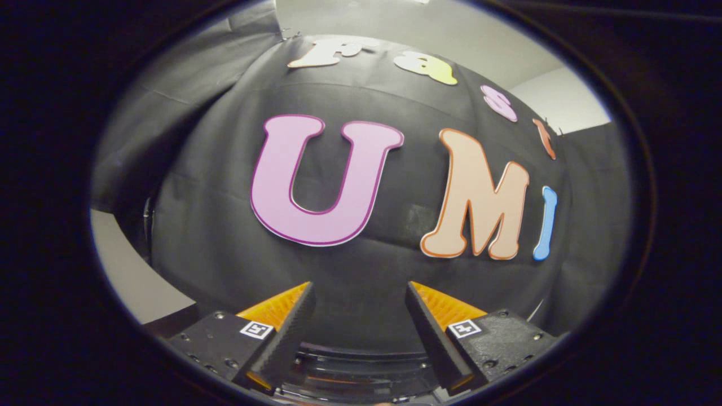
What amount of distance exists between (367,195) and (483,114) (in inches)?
19.90

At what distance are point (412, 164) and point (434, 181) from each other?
61 millimetres

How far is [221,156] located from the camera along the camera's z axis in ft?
1.16

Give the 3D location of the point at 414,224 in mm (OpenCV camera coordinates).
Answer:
(99, 32, 363)

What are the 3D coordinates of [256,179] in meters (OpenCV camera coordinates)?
(-0.232, -0.075, 0.341)

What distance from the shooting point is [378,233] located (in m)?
0.36

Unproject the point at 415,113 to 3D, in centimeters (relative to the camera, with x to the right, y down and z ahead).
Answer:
(12.2, -27.3, 38.5)

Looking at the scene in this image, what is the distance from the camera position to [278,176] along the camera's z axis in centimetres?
34.3

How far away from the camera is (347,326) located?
336mm

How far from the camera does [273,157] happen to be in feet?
1.13

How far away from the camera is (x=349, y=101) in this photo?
37.8 centimetres

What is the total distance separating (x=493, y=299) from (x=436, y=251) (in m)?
0.29

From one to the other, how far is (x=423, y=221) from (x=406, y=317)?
0.26 metres

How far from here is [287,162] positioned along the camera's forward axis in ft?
1.13

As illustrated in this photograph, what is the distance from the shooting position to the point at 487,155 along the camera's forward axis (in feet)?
1.29

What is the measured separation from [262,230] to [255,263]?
8.8 centimetres

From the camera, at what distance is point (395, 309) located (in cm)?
35.1

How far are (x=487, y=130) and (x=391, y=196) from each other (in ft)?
1.31
